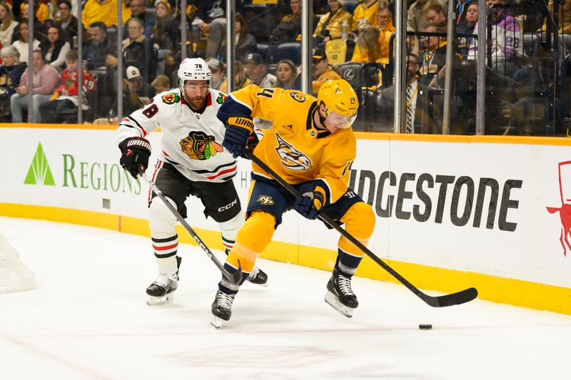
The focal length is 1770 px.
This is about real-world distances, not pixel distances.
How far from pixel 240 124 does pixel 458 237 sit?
82.5 inches

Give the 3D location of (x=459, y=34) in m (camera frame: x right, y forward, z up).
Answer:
(1.01, 10.32, 0.91)

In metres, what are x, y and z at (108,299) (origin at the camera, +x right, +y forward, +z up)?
(-0.96, 9.65, -0.60)

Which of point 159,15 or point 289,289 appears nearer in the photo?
point 289,289

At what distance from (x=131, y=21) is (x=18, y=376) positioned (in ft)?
31.2

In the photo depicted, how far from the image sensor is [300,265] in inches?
483

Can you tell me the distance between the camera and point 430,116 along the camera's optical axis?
1084 cm

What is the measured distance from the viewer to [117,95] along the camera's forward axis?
1602cm

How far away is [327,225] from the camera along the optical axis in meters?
8.46

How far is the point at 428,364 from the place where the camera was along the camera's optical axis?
6910mm

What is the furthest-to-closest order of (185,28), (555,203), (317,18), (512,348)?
(185,28), (317,18), (555,203), (512,348)

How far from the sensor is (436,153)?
1031 centimetres

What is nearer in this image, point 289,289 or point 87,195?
point 289,289

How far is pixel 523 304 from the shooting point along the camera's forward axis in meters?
9.21

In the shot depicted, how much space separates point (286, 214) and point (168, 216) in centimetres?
332

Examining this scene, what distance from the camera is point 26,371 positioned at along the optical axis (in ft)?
21.5

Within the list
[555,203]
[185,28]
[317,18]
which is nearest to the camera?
[555,203]

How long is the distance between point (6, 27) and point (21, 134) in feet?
3.97

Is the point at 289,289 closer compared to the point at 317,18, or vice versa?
the point at 289,289

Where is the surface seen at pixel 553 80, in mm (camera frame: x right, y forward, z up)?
(1430, 9461, 587)

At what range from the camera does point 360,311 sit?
907cm

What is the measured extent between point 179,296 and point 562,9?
2626 millimetres

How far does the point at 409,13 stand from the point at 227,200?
6.38 ft
